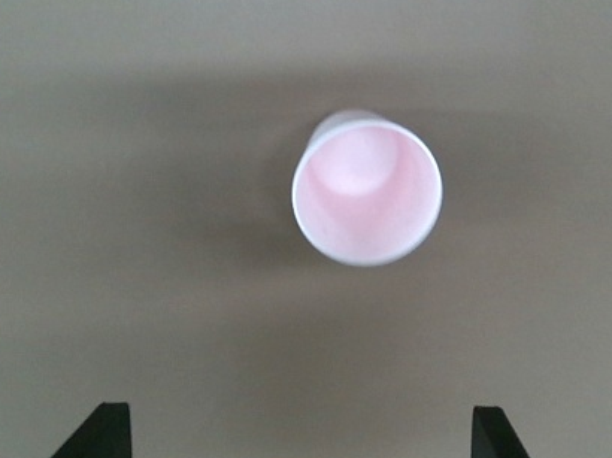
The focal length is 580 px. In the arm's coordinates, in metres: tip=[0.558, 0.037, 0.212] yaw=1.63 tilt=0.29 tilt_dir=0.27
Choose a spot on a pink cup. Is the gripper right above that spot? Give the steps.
Pink cup: at (367, 179)
Spot straight below the gripper: (301, 215)
Offset right in the picture ≈ 0.043 m
Offset up in the picture ≈ -0.006 m, after correcting for the viewing angle (in raw pixels, the point is above the landing spot)
Picture right, in the arm's axes = (cos(yaw), sin(yaw)) = (cos(1.63), sin(1.63)) = (-0.059, 0.998)
Picture up, in the arm's axes = (-sin(yaw), cos(yaw)) = (-0.998, -0.059)
Move = offset right · picture right + offset up · picture up = 0.043 · (-0.059, 0.998) + (-0.006) · (-0.998, -0.059) = (0.003, 0.043) m
Target = tip + move = (0.558, 0.037) + (0.003, 0.043) = (0.561, 0.080) m
Distance to move = √(0.003² + 0.043²) = 0.043 m
Lined up (within 0.02 m)? 0.043 ≥ 0.02, so no
